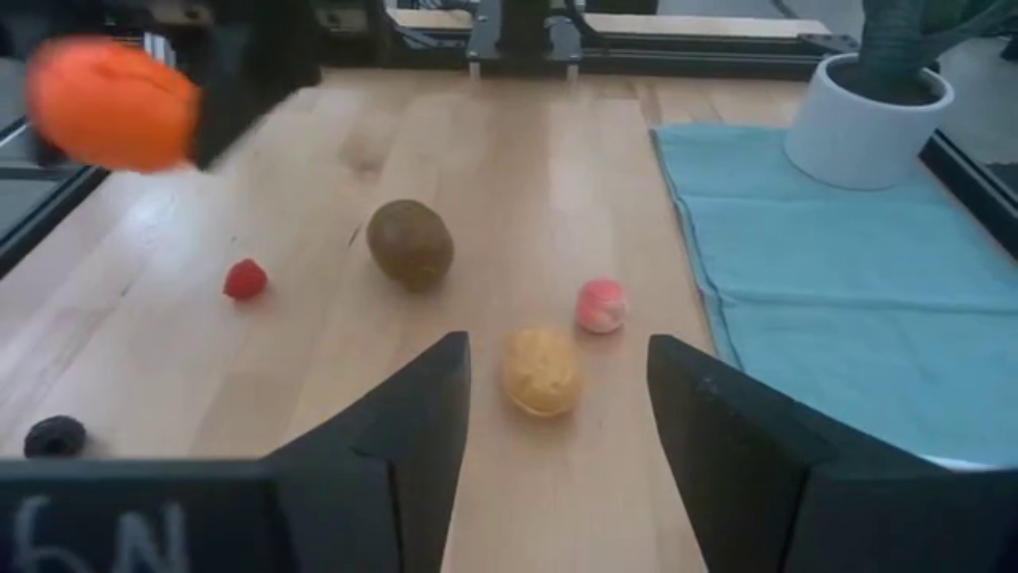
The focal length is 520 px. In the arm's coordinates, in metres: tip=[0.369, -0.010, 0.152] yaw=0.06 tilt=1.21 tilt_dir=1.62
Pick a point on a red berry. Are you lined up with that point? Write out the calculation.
Red berry: at (244, 280)
Where the gripper would land, going straight down: below the picture
Gap right in the picture ~ -0.177 m
Gap up in the picture ~ 0.181 m
Picture right, in the arm's axes = (cos(yaw), sin(yaw)) = (cos(0.06), sin(0.06)) = (0.998, 0.060)
Picture up, in the arm's axes = (-sin(yaw), cos(yaw)) = (-0.060, 0.998)
Move = gap right * picture right + gap up * picture up = -0.177 * (0.998, 0.060) + 0.181 * (-0.060, 0.998) = (-0.188, 0.170) m
Goal = tip + move = (0.369, -0.010) + (-0.188, 0.170) = (0.181, 0.160) m
Length of the move = sqrt((-0.188)**2 + 0.170**2) = 0.253 m
Lined up (within 0.02 m)? 0.253 >= 0.02, so no
